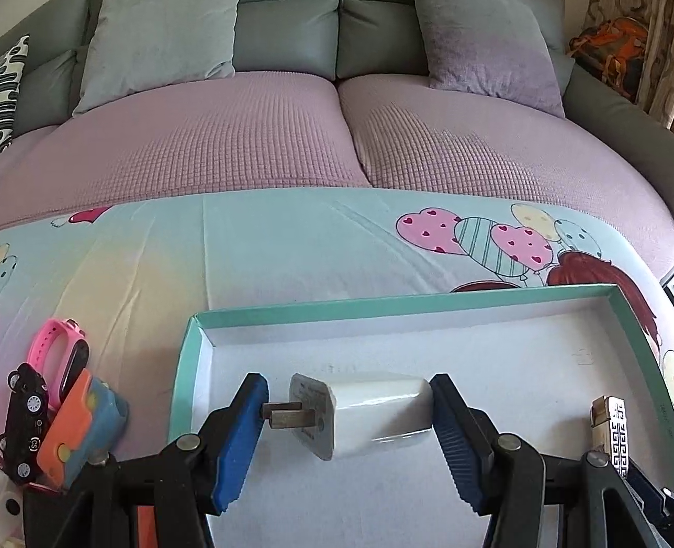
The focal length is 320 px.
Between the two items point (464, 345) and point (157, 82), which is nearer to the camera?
point (464, 345)

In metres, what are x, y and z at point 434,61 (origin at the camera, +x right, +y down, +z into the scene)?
(0.204, -0.463, 0.562)

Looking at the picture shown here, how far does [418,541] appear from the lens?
104mm

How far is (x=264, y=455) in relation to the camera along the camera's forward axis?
0.131m

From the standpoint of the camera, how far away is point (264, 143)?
35.6 centimetres

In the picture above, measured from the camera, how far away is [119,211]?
0.828 feet

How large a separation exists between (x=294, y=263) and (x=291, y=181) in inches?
5.57

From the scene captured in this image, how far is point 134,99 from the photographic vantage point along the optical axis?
484 mm

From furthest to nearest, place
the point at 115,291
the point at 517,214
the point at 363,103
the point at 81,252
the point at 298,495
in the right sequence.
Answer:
the point at 363,103, the point at 517,214, the point at 81,252, the point at 115,291, the point at 298,495

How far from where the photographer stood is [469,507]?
0.114m

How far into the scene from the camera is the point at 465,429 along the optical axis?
0.077 m

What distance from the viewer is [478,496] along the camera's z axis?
58 millimetres

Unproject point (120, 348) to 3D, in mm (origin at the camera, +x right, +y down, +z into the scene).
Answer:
(-134, 43, 161)

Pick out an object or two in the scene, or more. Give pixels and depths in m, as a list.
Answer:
- white charger [372, 422]: 0.096 m
- teal-rimmed tray [399, 301]: 0.161 m
- cartoon-print sheet [293, 246]: 0.224 m

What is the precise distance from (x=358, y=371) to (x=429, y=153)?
1.008 ft

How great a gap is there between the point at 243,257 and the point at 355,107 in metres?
0.447

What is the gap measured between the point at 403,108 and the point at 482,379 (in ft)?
1.475

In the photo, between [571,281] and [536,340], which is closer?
[536,340]
